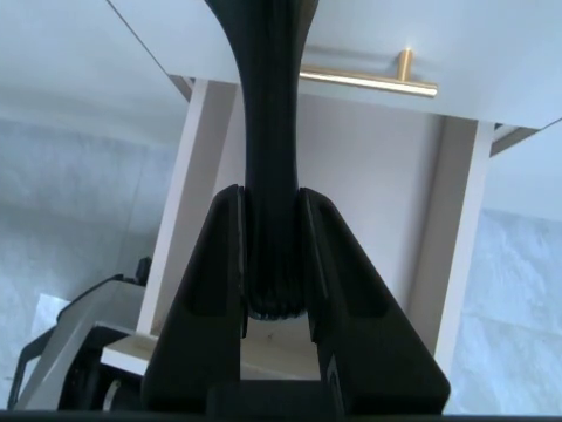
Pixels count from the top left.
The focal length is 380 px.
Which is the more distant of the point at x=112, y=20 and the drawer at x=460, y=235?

drawer at x=460, y=235

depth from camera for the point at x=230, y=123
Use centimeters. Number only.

59.2

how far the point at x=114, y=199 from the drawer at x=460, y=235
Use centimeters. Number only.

90.4

